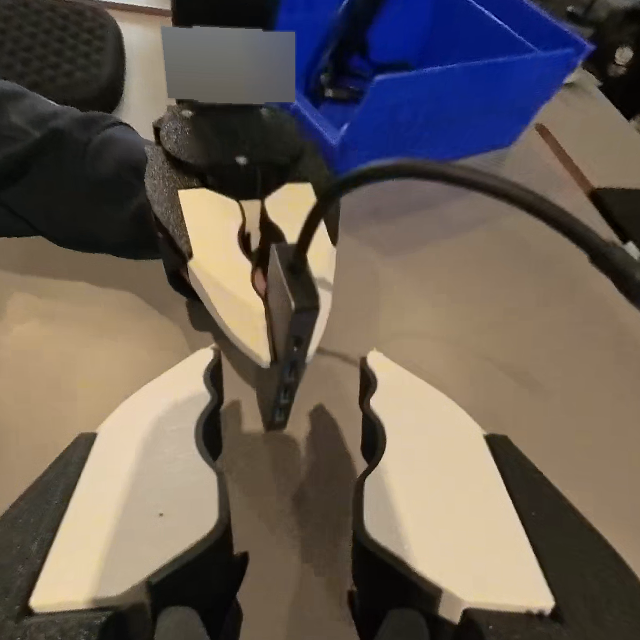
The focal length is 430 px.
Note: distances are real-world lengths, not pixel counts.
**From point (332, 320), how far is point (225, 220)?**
13.9 cm

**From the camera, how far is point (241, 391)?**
26.9 cm

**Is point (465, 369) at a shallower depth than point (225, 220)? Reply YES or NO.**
NO

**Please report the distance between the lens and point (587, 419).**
32.6 cm

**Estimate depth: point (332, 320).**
32.5 cm

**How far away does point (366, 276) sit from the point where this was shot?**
36.3 cm

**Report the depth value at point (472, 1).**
55.5 cm

